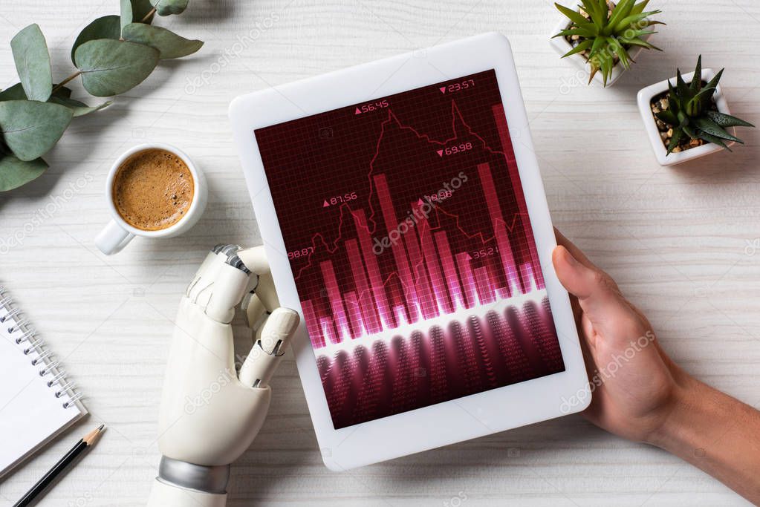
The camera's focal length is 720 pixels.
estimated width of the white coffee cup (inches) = 2.4
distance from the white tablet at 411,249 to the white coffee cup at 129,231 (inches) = 7.3
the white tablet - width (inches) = 6.6
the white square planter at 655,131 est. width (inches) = 2.2
